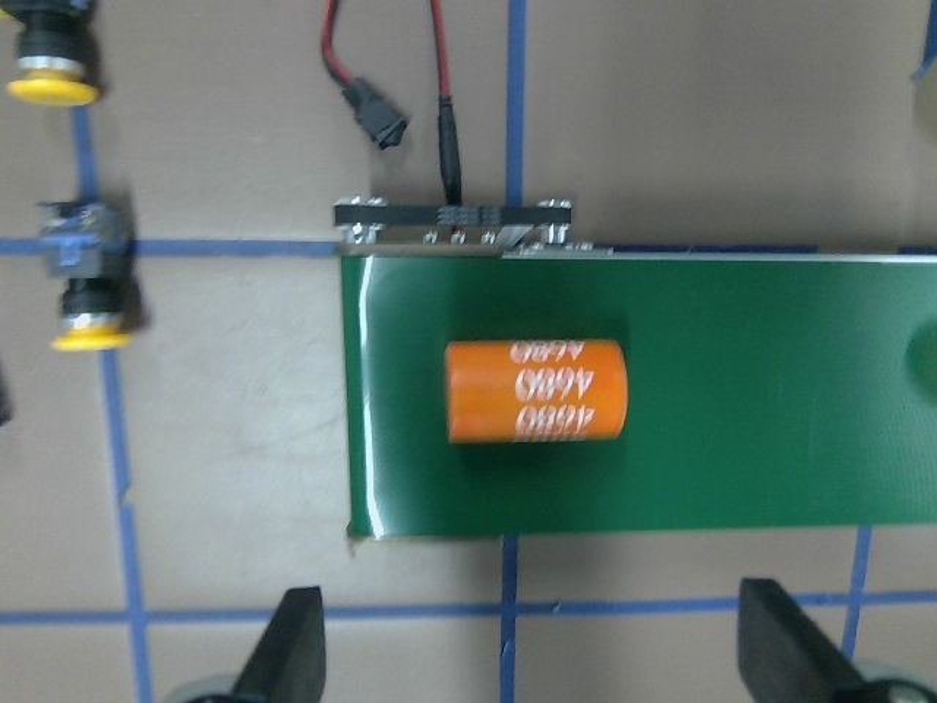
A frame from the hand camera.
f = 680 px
how far to the plain orange cylinder @ (524, 388) from the fingertips
Use cm. Round it.
Answer:
Distance from the fingertips to the plain orange cylinder @ (524, 388): 15 centimeters.
